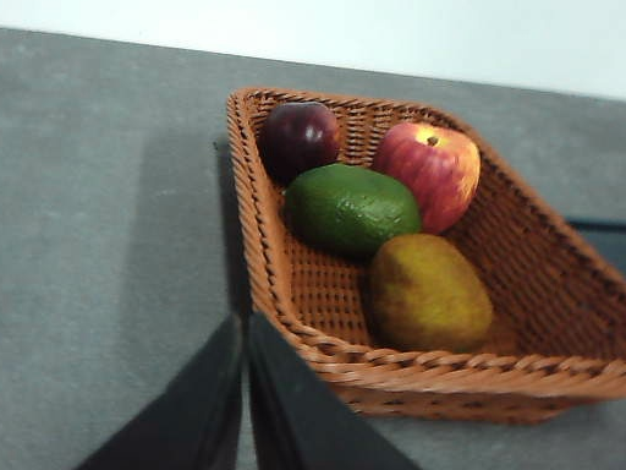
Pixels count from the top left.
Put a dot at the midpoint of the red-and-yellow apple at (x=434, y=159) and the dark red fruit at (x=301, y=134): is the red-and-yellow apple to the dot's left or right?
right
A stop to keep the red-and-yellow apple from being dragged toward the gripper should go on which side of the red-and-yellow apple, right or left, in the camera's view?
left
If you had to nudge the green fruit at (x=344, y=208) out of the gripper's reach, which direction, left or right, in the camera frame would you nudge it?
right
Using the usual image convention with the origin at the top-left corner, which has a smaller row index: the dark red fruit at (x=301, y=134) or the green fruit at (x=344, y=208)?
the dark red fruit
